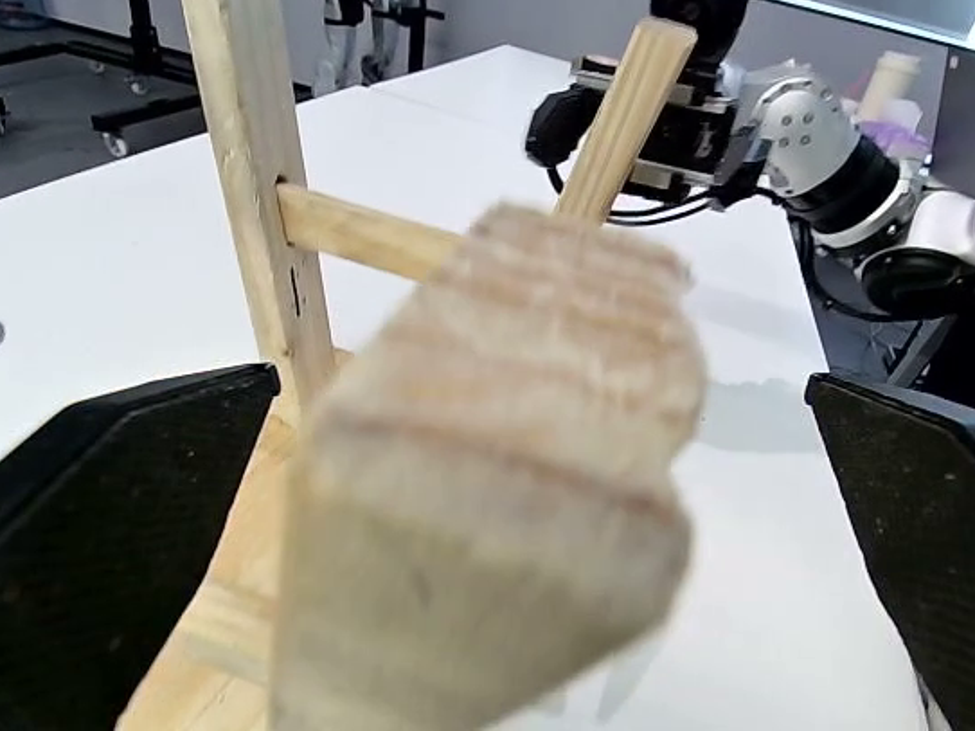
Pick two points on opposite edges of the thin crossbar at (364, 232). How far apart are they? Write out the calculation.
Actual size ~ 2.3 cm
Endpoints: (356, 262), (372, 209)
Apparent size = sqrt((372 - 356)**2 + (262 - 209)**2) = 55 px
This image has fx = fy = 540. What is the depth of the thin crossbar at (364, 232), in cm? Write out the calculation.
Distance from the camera = focal length * actual size / apparent size = 540 * 2.3 / 55 = 22.6 cm
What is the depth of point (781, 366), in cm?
45.6
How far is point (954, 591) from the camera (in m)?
0.065
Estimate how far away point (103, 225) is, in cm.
43.7
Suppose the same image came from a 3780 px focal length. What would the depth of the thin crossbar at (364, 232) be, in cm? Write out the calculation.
Distance from the camera = focal length * actual size / apparent size = 3780 * 2.3 / 55 = 158.1 cm
